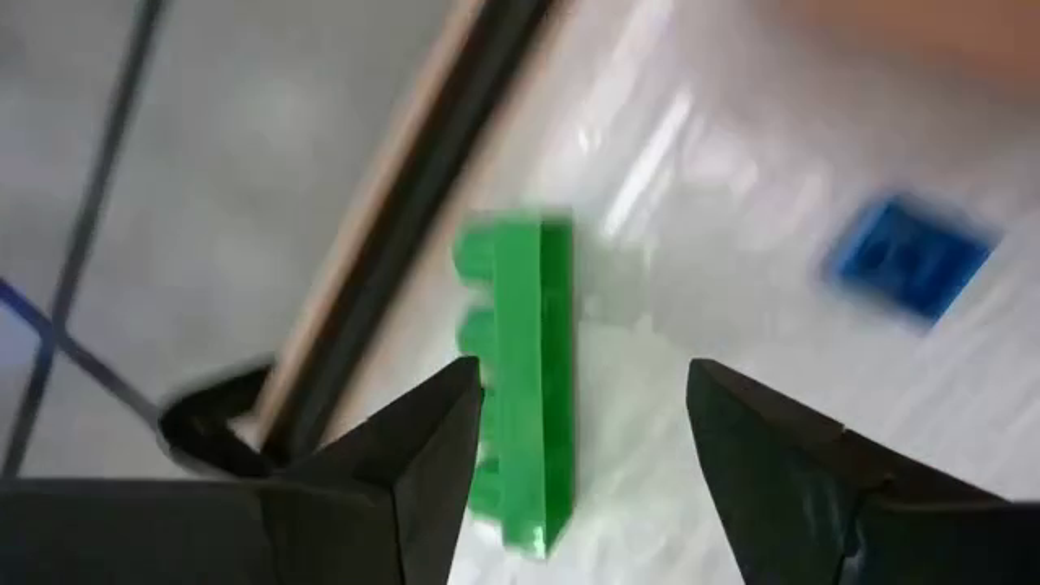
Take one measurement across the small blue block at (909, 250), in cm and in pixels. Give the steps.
Real size ≈ 3.2 cm
Opposite edges: (883, 305), (929, 210)
Size in the image = √((929 - 883)² + (305 - 210)²) = 106 px
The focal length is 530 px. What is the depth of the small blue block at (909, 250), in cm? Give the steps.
Depth = focal length · real size / size in the image = 530 · 3.2 / 106 = 16.0 cm
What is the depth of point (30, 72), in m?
1.092
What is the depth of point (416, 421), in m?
0.077
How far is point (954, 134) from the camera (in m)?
0.171
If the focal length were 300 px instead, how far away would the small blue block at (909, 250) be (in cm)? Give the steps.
Depth = focal length · real size / size in the image = 300 · 3.2 / 106 = 9.1 cm
